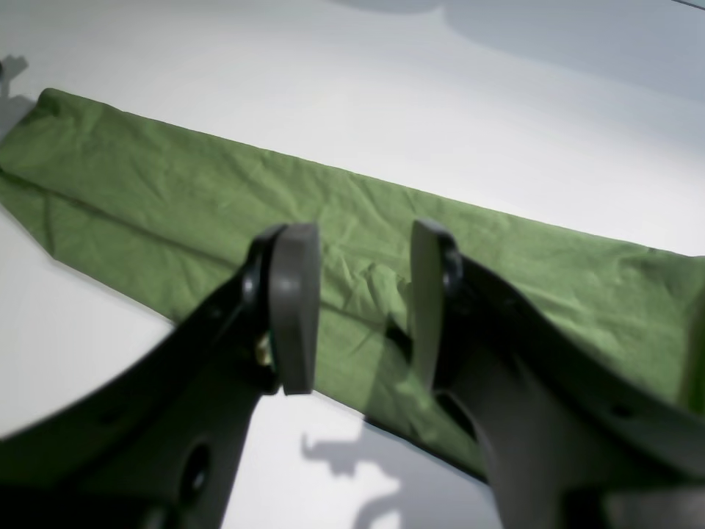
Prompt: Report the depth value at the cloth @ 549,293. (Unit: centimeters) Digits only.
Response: 31.1

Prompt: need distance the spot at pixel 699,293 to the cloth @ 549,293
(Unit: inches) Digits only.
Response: 4.5

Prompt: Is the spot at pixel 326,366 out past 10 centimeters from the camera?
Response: yep

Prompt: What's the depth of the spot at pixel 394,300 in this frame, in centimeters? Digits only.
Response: 31.2

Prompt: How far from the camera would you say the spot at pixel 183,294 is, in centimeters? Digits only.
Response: 32.3

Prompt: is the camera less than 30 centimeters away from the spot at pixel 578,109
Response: nope

